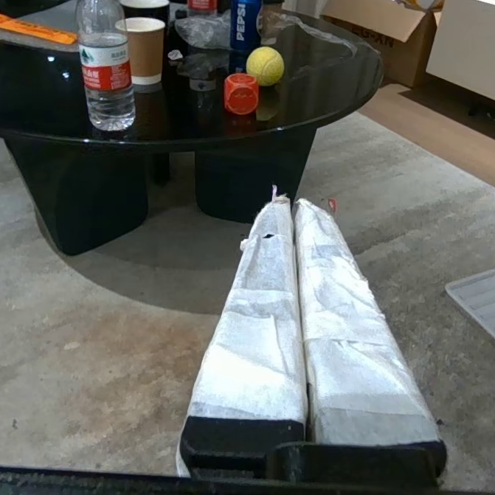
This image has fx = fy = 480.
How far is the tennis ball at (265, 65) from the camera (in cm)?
82.1
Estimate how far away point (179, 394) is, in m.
0.85
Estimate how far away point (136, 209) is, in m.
1.18
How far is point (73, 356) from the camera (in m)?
0.90
